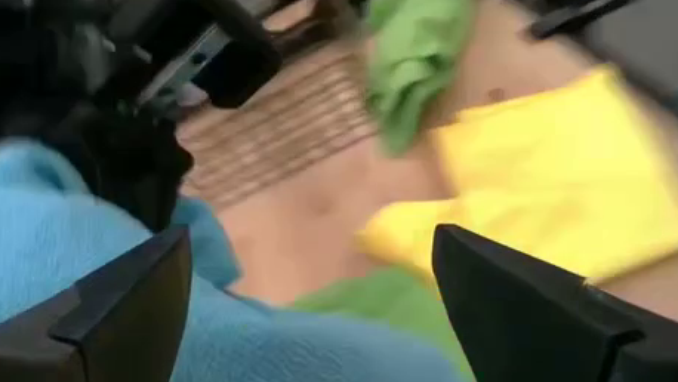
gripper pushed 600 mm where it points... still short of the yellow cloth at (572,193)?
[1] No [2] Yes
Answer:
[1] No
Horizontal alignment with the yellow cloth requires moving which way, left or right?
[1] right [2] left
Answer:
[1] right
